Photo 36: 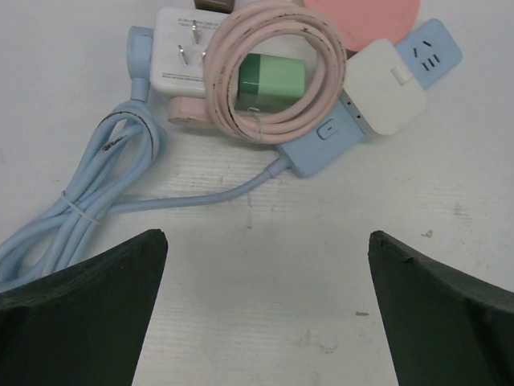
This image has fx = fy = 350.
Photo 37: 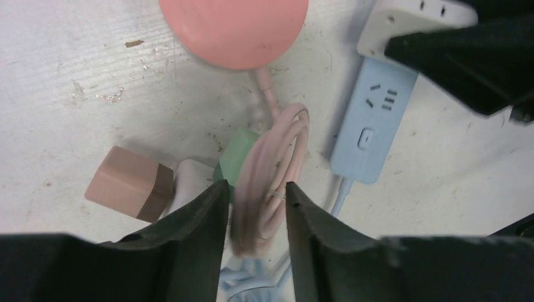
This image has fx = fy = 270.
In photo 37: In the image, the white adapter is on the right.
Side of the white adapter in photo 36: right.
